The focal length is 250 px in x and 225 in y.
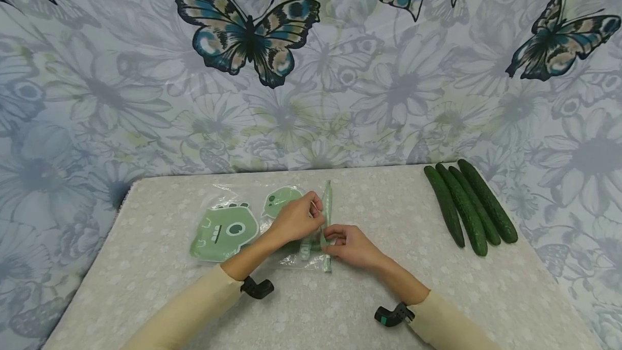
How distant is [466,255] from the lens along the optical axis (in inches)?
21.52

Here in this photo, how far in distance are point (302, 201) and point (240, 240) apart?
18.8 cm

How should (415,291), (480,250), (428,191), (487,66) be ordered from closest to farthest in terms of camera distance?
(415,291)
(487,66)
(480,250)
(428,191)

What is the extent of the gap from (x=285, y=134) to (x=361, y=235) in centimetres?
31.9

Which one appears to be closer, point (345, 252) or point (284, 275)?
point (345, 252)

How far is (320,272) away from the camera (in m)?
0.528

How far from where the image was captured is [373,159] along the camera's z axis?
711 millimetres

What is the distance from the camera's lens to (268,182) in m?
0.692

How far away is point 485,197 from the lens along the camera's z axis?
2.028 ft

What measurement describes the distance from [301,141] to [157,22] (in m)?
0.371

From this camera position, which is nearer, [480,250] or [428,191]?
[480,250]

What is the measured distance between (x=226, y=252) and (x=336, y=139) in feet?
1.293

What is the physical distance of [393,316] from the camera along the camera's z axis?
43.1 centimetres

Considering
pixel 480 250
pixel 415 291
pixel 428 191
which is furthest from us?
pixel 428 191

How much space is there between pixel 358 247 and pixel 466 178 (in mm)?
414

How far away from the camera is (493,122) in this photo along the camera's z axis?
63.0 cm

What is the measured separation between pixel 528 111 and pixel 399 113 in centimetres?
33.2

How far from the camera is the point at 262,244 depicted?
44.1 centimetres

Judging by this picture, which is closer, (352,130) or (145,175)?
(352,130)

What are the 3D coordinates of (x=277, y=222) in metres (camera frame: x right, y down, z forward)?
(-0.065, 0.105, 0.487)

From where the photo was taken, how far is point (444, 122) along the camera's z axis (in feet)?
2.005

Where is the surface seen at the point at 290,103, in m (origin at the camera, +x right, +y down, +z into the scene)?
(-0.046, -0.178, 0.546)

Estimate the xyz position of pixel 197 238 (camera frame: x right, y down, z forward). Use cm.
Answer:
(-25.2, 15.8, 56.3)
